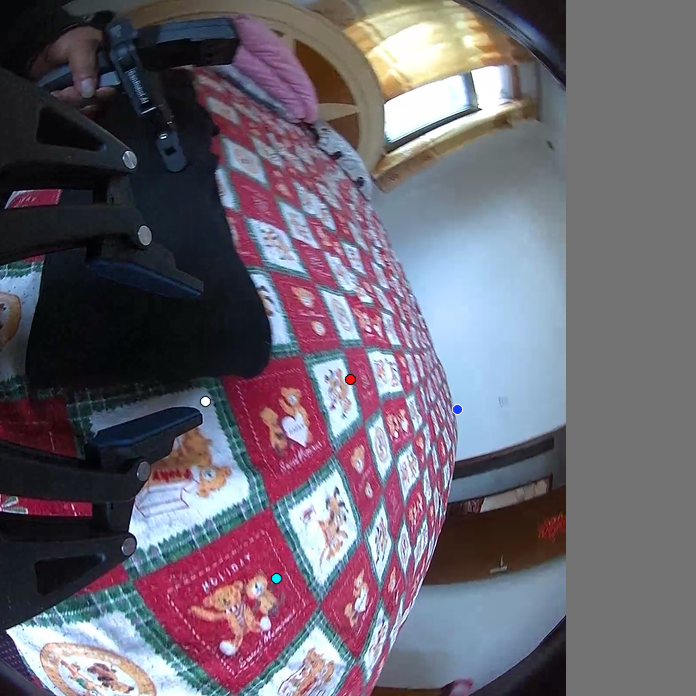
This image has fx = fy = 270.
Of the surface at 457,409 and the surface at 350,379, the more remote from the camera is the surface at 457,409.
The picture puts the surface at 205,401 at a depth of 156 mm.
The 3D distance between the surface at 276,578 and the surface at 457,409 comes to 2454 mm.
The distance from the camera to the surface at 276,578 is 119 mm.
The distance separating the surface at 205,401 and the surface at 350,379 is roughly 212 mm.
